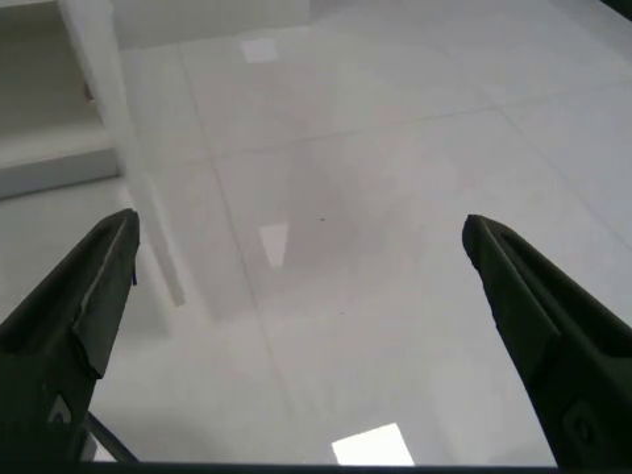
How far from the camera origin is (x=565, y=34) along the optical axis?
1.330m

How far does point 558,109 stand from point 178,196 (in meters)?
0.964

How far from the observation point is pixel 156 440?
610mm

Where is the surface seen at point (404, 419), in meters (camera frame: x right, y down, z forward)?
(0.134, 0.280, 0.666)

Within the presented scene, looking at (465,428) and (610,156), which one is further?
(610,156)

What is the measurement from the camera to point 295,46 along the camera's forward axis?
1.190m

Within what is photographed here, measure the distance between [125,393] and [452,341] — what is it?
21.37 inches

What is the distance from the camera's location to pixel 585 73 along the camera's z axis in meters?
1.227

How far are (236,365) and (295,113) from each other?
24.57 inches

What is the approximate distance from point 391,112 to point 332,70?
21.1cm

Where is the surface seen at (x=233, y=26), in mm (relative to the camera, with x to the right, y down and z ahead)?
(-238, -607, 1206)

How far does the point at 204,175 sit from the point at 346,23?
70.9cm

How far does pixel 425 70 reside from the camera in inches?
46.44

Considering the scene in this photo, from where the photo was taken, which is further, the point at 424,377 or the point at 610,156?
the point at 610,156

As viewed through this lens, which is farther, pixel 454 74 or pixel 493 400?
pixel 454 74

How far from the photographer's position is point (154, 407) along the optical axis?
2.084 ft

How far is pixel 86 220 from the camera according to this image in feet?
2.665

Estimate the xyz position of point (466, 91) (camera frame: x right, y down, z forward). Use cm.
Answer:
(38.8, -37.8, 114.3)

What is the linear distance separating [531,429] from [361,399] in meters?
0.258

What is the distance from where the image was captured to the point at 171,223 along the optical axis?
2.723 ft

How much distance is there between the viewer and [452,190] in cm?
94.4
